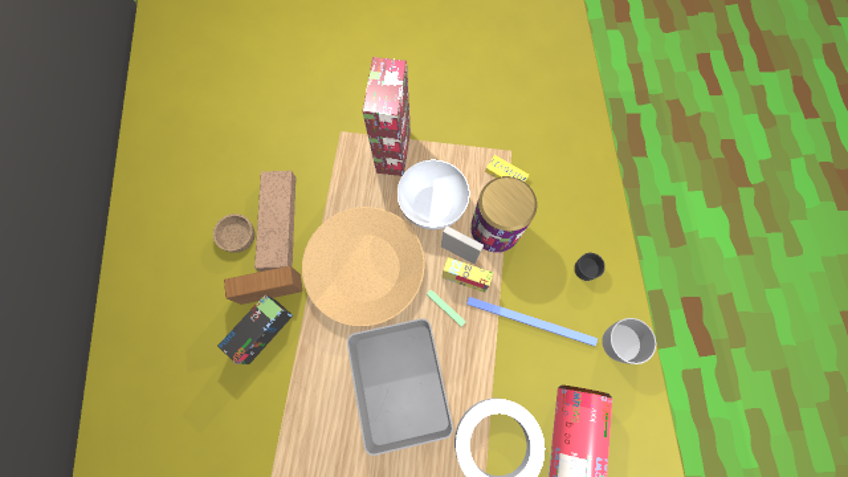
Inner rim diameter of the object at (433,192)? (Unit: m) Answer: 0.10
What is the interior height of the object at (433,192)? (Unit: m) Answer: 0.04
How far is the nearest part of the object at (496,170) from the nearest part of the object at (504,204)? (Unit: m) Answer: 0.03
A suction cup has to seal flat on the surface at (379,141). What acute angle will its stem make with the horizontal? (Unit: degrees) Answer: 0
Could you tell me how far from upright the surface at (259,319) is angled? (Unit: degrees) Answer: 90
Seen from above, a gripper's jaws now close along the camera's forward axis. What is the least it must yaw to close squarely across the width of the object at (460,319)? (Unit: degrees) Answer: 43
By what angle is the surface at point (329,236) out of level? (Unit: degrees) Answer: 31
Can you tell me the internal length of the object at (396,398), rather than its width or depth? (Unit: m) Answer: 0.14
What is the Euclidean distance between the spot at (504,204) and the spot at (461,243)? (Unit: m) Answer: 0.08
